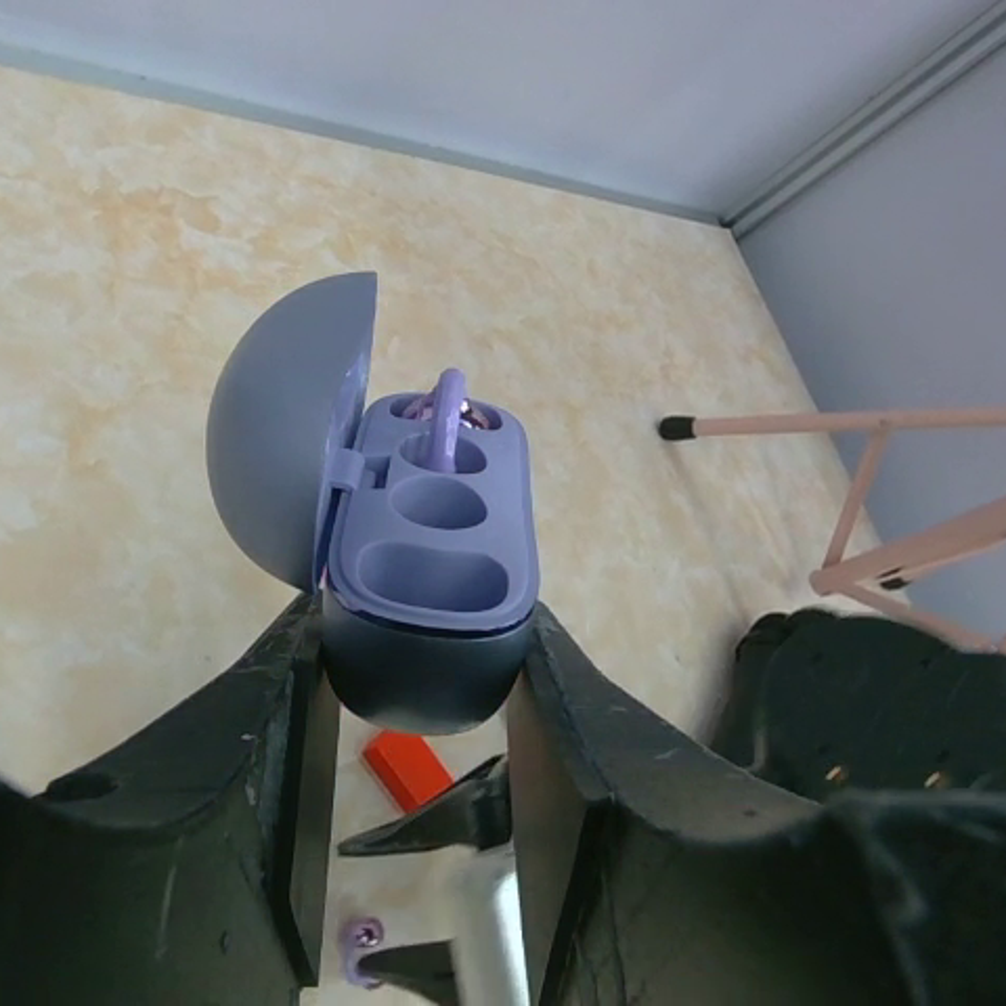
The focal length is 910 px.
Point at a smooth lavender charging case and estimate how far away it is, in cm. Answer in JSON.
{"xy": [369, 525], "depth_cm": 11.7}
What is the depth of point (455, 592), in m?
0.115
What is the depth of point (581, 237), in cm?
76.3
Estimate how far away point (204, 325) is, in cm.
48.6
